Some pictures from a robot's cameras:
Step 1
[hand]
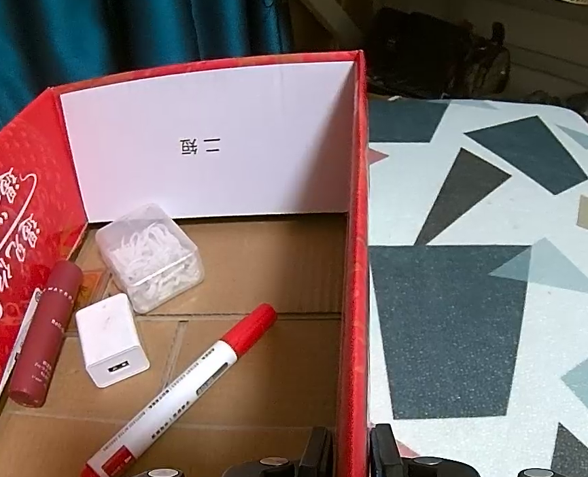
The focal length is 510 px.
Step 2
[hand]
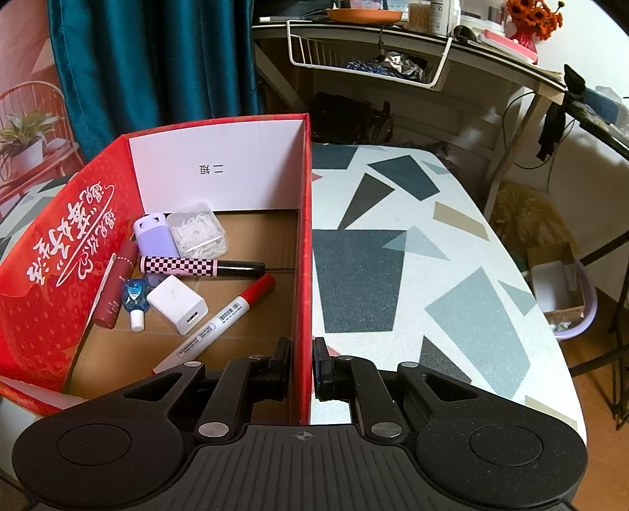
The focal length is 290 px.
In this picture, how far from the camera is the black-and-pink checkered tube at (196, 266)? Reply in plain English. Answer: The black-and-pink checkered tube at (196, 266) lies at roughly 262 millimetres from the camera.
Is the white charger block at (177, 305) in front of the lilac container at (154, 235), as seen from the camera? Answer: Yes
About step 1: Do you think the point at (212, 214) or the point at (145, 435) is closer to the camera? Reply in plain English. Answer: Of the two, the point at (212, 214) and the point at (145, 435), the one nearest the camera is the point at (145, 435).
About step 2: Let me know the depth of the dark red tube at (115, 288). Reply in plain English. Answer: The distance between the lens and the dark red tube at (115, 288) is 250 millimetres.
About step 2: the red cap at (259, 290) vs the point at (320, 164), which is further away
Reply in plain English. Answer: Of the red cap at (259, 290) and the point at (320, 164), the one sitting further away is the point at (320, 164).
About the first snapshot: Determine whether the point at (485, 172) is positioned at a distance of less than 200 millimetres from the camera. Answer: No
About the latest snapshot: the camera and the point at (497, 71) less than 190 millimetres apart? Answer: No
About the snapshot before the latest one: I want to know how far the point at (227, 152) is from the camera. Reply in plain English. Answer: The point at (227, 152) lies at roughly 341 millimetres from the camera.
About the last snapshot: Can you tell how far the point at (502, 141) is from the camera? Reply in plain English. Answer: The point at (502, 141) is at a depth of 774 millimetres.
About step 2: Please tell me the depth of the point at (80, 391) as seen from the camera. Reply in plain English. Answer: The range from the camera to the point at (80, 391) is 189 millimetres.
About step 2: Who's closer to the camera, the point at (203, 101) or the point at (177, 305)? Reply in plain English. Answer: Comparing the point at (203, 101) with the point at (177, 305), the nearer to the camera is the point at (177, 305).
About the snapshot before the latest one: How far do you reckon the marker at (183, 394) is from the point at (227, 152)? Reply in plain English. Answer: As the crow flies, the marker at (183, 394) to the point at (227, 152) is 166 millimetres.
